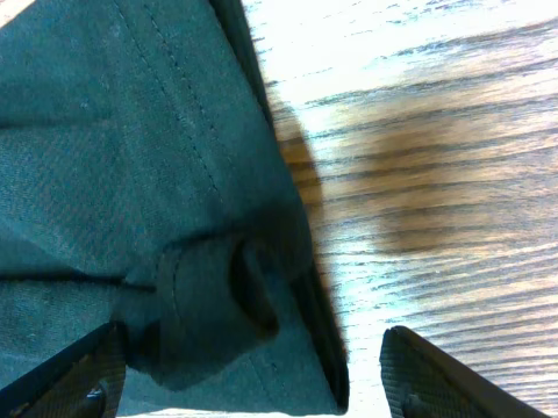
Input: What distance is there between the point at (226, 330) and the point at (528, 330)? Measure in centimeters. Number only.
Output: 9.4
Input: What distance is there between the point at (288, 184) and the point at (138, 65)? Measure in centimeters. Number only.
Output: 5.8
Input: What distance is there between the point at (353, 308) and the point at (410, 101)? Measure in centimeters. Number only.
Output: 6.8
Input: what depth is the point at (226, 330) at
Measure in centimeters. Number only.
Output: 11.2
